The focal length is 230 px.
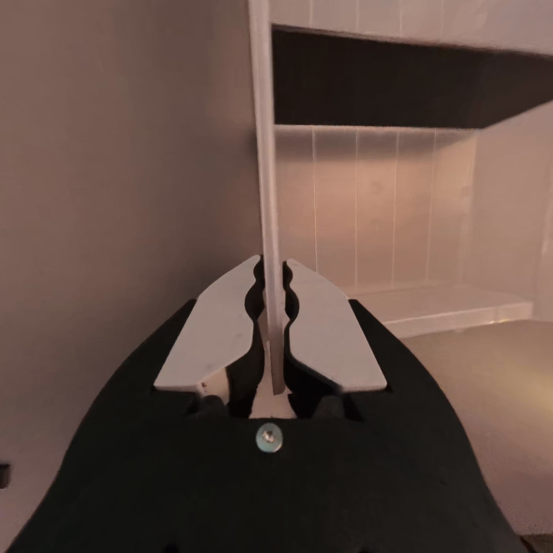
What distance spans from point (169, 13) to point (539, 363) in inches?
17.53

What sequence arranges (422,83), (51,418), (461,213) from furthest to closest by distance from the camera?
(461,213) > (51,418) > (422,83)

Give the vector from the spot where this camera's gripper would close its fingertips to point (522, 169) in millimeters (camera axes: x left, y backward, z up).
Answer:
(-219, -63, 86)

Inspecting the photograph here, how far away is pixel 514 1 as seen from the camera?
18.0 cm

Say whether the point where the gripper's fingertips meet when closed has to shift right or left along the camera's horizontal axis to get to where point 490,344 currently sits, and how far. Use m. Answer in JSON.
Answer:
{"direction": "right", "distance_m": 0.216}

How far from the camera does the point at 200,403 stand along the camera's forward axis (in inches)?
2.41

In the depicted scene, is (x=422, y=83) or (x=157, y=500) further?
(x=422, y=83)

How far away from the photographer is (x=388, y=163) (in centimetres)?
18.5

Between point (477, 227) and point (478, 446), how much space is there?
23.8 cm

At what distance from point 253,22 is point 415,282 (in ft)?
0.681

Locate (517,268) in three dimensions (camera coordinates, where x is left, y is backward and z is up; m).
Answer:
(-0.233, -0.224, 0.008)

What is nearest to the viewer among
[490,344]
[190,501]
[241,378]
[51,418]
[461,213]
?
[190,501]

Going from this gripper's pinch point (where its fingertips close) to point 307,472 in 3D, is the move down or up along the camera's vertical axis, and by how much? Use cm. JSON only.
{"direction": "down", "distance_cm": 4.7}

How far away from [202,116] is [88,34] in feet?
0.244

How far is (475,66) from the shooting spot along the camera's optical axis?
0.405 feet

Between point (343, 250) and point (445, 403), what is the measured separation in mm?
142

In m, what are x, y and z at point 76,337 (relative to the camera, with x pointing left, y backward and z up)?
(0.142, -0.165, -0.044)

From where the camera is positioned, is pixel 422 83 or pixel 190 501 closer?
pixel 190 501

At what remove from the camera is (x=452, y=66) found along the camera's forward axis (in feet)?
0.401

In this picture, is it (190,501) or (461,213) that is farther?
(461,213)

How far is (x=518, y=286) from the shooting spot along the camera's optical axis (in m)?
0.227

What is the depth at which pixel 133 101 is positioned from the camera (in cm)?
14.8

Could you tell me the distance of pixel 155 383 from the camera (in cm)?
6.4

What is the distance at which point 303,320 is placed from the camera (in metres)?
0.085

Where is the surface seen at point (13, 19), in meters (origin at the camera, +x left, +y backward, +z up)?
(0.149, -0.132, 0.146)

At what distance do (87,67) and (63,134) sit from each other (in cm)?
4.3

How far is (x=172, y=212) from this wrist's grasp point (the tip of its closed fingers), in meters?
0.083
